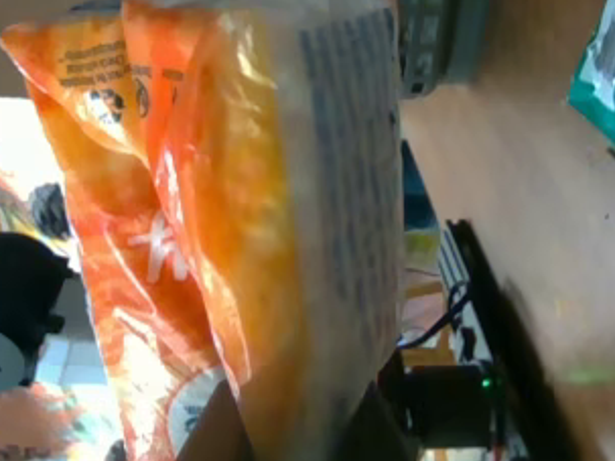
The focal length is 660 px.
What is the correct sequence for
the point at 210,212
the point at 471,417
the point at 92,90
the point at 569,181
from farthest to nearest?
the point at 471,417 → the point at 569,181 → the point at 92,90 → the point at 210,212

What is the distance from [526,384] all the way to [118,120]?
0.493 metres

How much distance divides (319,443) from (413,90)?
0.581m

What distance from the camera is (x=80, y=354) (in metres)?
0.421

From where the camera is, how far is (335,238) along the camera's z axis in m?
0.077

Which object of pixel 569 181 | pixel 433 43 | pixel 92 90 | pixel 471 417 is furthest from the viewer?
pixel 433 43

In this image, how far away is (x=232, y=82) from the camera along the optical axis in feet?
0.226

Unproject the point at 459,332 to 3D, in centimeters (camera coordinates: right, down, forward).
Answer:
(13.6, 9.0, 60.5)

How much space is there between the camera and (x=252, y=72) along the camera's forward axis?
0.223 ft

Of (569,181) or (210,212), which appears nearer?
(210,212)

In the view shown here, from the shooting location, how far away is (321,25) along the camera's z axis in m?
0.072

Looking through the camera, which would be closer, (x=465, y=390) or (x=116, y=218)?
(x=116, y=218)

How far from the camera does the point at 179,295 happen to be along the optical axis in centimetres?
10.7

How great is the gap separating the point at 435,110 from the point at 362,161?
2.318 feet

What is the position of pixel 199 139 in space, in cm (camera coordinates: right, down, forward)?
(-1.2, -1.0, 7.2)

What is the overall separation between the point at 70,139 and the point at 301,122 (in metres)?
0.050

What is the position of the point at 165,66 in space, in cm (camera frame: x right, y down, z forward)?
(-1.7, -2.0, 7.7)

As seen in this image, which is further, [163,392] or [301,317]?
[163,392]

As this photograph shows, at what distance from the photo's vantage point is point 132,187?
4.12 inches

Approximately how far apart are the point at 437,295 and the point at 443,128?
188 millimetres

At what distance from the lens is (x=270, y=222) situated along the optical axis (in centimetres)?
7.3

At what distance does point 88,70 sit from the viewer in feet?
0.312

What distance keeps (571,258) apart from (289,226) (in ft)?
1.365
